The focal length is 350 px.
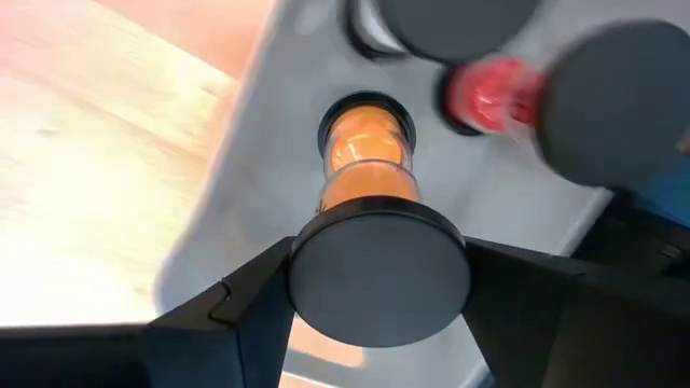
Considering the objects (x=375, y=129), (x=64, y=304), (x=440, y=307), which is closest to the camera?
(x=440, y=307)

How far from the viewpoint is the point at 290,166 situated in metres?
0.20

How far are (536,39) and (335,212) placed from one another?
0.17 m

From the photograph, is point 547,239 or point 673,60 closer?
point 673,60

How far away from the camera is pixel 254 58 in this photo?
0.584 ft

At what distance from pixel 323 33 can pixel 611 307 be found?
0.17 meters

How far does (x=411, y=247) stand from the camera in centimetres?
8.0

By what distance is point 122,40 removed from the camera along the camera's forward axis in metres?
0.17

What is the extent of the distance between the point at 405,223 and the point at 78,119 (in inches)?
7.41

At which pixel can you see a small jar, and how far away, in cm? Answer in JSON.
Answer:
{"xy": [371, 199], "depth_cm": 8.2}

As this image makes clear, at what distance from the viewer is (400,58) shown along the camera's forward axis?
183 mm

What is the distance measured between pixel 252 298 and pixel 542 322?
0.05 meters

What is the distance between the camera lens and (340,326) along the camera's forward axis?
0.09 m

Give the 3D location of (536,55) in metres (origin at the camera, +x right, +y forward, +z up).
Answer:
(0.104, 0.188, 0.075)

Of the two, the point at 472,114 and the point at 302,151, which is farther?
the point at 302,151

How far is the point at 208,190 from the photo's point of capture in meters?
0.20

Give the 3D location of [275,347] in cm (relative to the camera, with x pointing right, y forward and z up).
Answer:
(-1.6, 7.9, -3.5)

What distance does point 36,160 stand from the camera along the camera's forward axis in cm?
18.4
